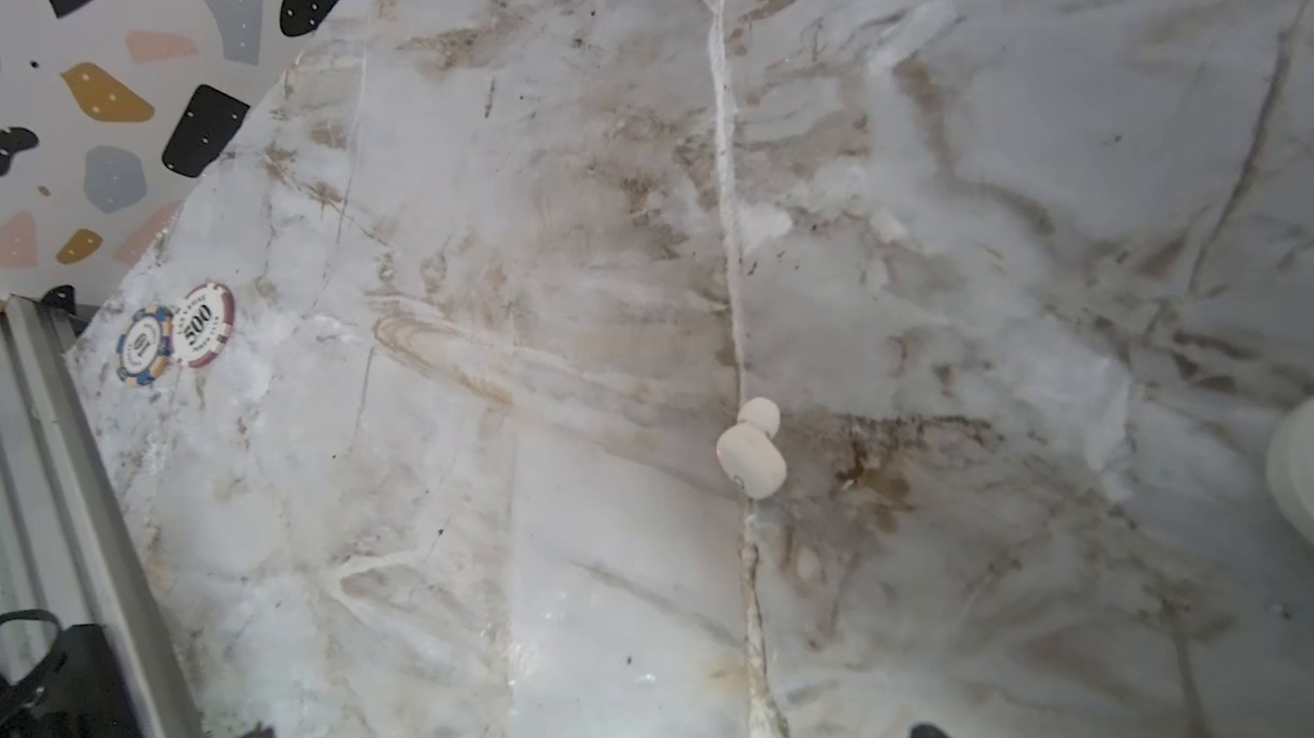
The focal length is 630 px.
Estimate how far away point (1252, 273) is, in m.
0.155
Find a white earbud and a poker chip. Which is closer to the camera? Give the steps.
White earbud: pixel (751, 458), depth ≈ 18.1 cm
Poker chip: pixel (207, 309), depth ≈ 30.6 cm
Compare the depths: 18.1 < 30.6
Closer: white earbud
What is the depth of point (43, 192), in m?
0.357
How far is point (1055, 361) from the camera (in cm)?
16.7
